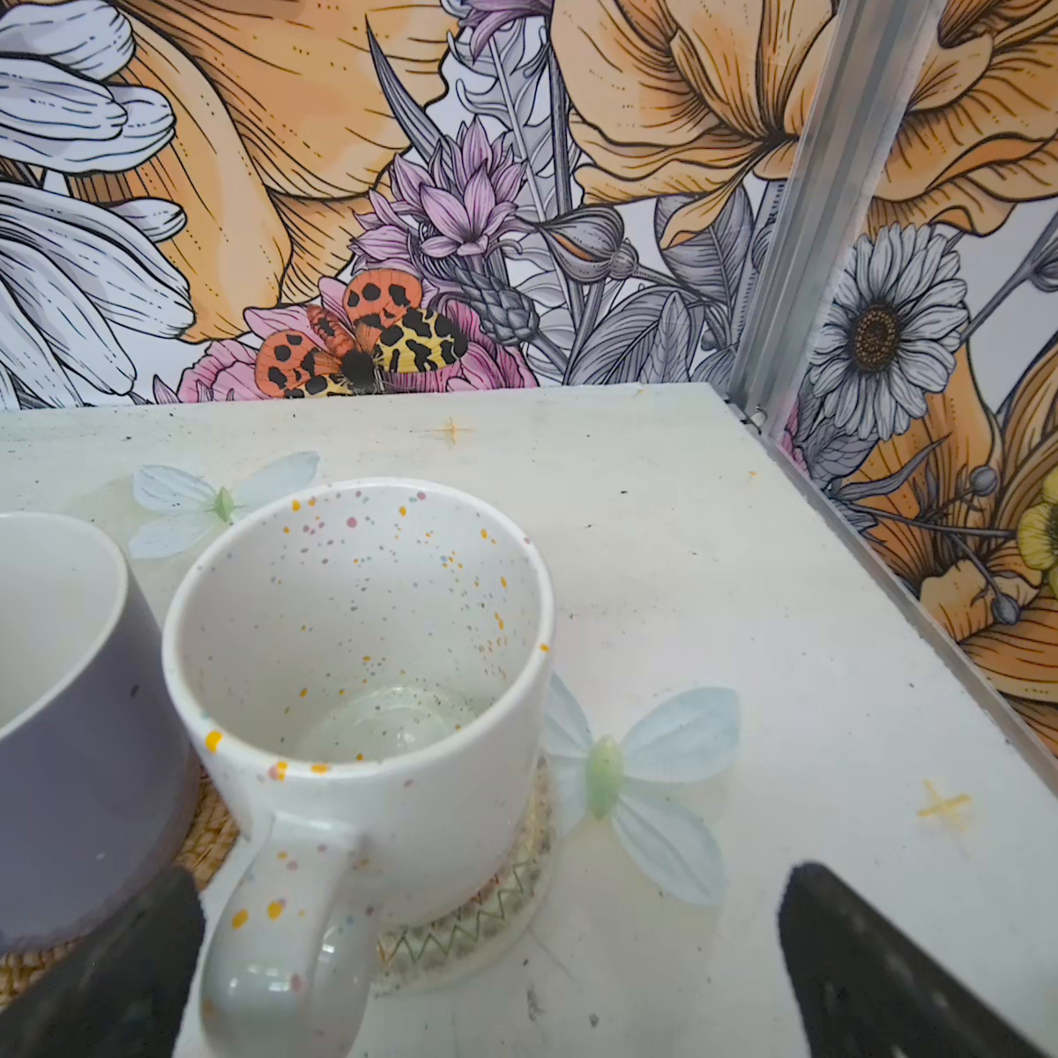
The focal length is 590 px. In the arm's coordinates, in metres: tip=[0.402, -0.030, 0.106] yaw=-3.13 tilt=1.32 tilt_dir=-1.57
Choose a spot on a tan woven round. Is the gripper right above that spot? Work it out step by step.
Tan woven round: pixel (212, 835)
Going straight down, the gripper lands at: (489, 1049)
Error right in the picture ≈ -0.093 m
Error up in the picture ≈ 0.052 m
Picture right, in the arm's axes = (cos(yaw), sin(yaw)) = (cos(-3.13), sin(-3.13)) = (-1.000, -0.012)
Picture up, in the arm's axes = (-sin(yaw), cos(yaw)) = (0.012, -1.000)
Move = error right · picture right + error up · picture up = -0.093 · (-1.000, -0.012) + 0.052 · (0.012, -1.000) = (0.094, -0.051) m
Target = tip + move = (0.402, -0.030) + (0.094, -0.051) = (0.496, -0.081) m
Length of the move = √(0.094² + (-0.051)²) = 0.107 m
Lined up (within 0.02 m)? 0.107 ≥ 0.02, so no
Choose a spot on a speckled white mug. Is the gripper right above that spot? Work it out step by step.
Speckled white mug: pixel (359, 633)
Going straight down, the gripper lands at: (489, 1049)
Error right in the picture ≈ -0.046 m
Error up in the picture ≈ 0.097 m
Picture right, in the arm's axes = (cos(yaw), sin(yaw)) = (cos(-3.13), sin(-3.13)) = (-1.000, -0.012)
Picture up, in the arm's axes = (-sin(yaw), cos(yaw)) = (0.012, -1.000)
Move = error right · picture right + error up · picture up = -0.046 · (-1.000, -0.012) + 0.097 · (0.012, -1.000) = (0.047, -0.096) m
Target = tip + move = (0.402, -0.030) + (0.047, -0.096) = (0.449, -0.126) m
Length of the move = √(0.047² + (-0.096)²) = 0.107 m
Lined up (within 0.02 m)? 0.107 ≥ 0.02, so no
